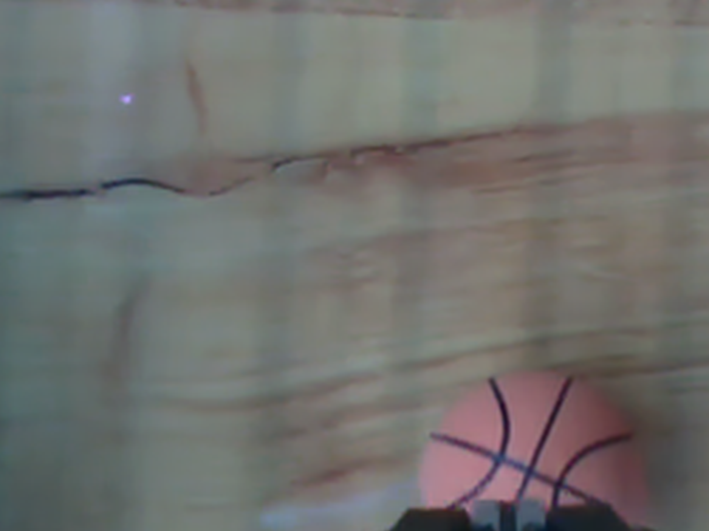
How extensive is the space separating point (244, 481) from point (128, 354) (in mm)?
51

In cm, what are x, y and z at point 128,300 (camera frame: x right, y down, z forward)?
(-6.6, 1.0, 39.1)

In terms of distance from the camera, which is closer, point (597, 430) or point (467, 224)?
point (597, 430)

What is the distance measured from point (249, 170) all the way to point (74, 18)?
69 millimetres

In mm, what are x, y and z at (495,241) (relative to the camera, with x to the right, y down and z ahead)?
(42, -7, 379)

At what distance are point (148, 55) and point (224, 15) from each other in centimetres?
2.5

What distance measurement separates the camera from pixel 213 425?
0.390 metres

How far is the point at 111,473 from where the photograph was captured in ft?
1.290

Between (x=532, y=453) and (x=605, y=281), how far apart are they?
2.59 inches

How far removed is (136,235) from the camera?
0.390 m

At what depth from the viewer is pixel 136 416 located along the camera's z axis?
1.285 feet

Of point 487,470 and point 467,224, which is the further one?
point 467,224

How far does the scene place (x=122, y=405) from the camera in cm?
39.2

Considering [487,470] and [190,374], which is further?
[190,374]

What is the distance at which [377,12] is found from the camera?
381 millimetres

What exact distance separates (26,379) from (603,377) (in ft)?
0.555

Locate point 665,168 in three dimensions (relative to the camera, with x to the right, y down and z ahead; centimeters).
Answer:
(9.3, -2.9, 37.3)

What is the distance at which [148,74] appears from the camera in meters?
0.388

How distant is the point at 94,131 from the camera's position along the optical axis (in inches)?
15.36

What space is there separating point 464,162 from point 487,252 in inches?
1.10

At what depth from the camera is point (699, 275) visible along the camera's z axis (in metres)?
0.373
